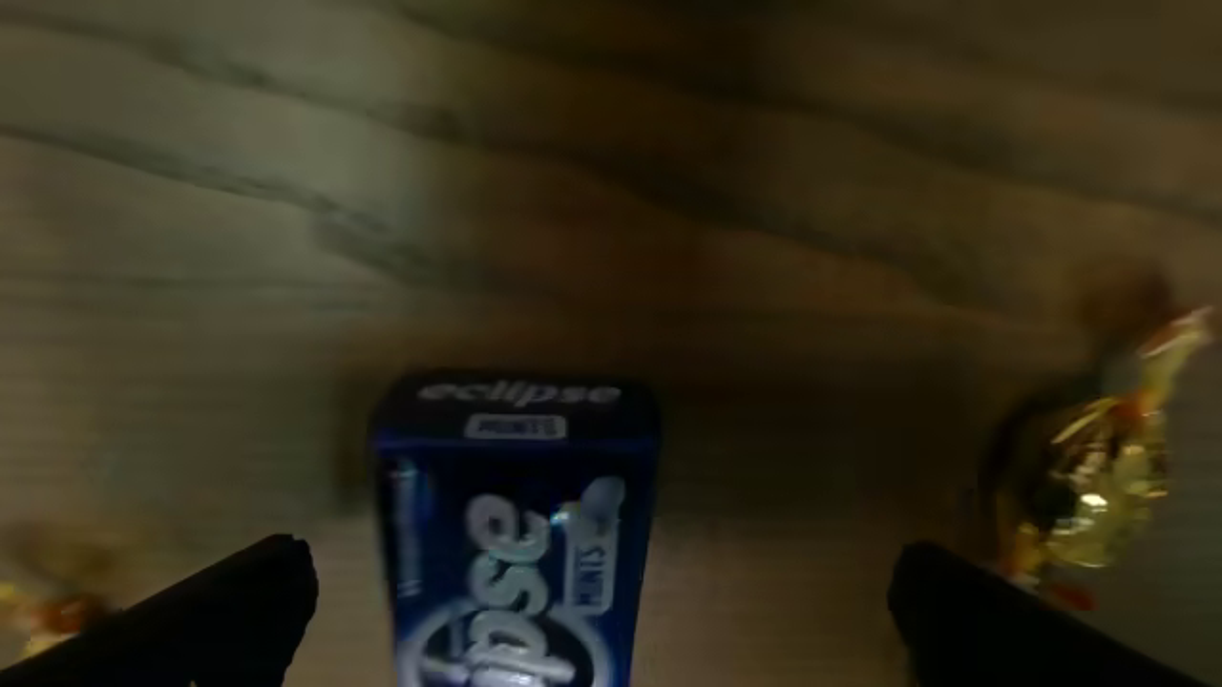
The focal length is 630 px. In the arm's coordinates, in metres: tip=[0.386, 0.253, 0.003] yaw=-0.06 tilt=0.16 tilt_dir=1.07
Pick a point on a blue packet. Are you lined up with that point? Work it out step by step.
Blue packet: pixel (518, 556)
Going straight down, the gripper lands at: (609, 541)
Error right in the picture ≈ -0.013 m
Error up in the picture ≈ 0.003 m
Picture right, in the arm's axes = (cos(yaw), sin(yaw)) = (cos(-0.06), sin(-0.06)) = (0.998, -0.060)
Picture up, in the arm's axes = (-sin(yaw), cos(yaw)) = (0.060, 0.998)
Move = error right * picture right + error up * picture up = -0.013 * (0.998, -0.060) + 0.003 * (0.060, 0.998) = (-0.013, 0.004) m
Goal = tip + move = (0.386, 0.253) + (-0.013, 0.004) = (0.373, 0.257) m
Length of the move = sqrt((-0.013)^2 + 0.004^2) = 0.014 m
Lined up (within 0.02 m)? 0.014 < 0.02, so yes
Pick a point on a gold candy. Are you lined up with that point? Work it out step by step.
Gold candy: pixel (1079, 479)
Going straight down, the gripper lands at: (609, 541)
Error right in the picture ≈ 0.080 m
Error up in the picture ≈ 0.009 m
Picture right, in the arm's axes = (cos(yaw), sin(yaw)) = (cos(-0.06), sin(-0.06)) = (0.998, -0.060)
Picture up, in the arm's axes = (-sin(yaw), cos(yaw)) = (0.060, 0.998)
Move = error right * picture right + error up * picture up = 0.080 * (0.998, -0.060) + 0.009 * (0.060, 0.998) = (0.080, 0.004) m
Goal = tip + move = (0.386, 0.253) + (0.080, 0.004) = (0.466, 0.257) m
Length of the move = sqrt(0.080^2 + 0.004^2) = 0.080 m
Lined up (within 0.02 m)? 0.080 >= 0.02, so no
